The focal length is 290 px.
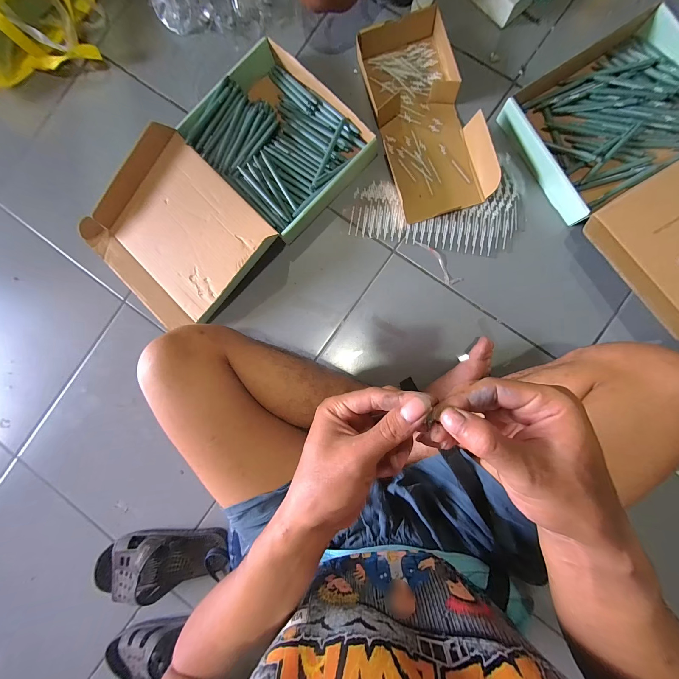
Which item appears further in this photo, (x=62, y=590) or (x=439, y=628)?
(x=62, y=590)

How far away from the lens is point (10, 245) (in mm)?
632

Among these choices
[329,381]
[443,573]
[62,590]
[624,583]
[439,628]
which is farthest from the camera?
[62,590]

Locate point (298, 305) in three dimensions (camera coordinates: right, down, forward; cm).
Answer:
(-8.3, -6.9, 59.2)

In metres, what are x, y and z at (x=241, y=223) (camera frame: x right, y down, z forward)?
(-0.186, -0.221, 0.549)

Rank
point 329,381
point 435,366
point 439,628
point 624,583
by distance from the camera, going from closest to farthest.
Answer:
point 624,583 < point 439,628 < point 329,381 < point 435,366

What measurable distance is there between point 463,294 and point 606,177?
33.2cm

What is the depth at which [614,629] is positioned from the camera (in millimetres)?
212

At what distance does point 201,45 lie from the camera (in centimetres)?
60.9

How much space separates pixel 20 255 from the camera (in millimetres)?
639

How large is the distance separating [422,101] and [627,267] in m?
0.47

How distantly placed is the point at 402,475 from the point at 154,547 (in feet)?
1.61

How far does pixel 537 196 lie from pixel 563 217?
0.06 metres

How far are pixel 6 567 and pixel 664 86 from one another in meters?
1.62

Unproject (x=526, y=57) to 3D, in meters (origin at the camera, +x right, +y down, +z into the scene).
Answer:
(0.370, -0.556, 0.570)

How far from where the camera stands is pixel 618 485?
1.032 feet

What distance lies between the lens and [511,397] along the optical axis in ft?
0.63

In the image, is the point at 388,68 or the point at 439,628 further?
the point at 388,68

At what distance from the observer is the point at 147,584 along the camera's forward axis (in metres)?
0.55

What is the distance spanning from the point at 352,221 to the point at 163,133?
39.0 cm

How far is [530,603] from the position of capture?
0.36 metres

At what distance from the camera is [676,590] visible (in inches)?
20.39

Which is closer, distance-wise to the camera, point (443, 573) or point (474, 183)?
point (443, 573)
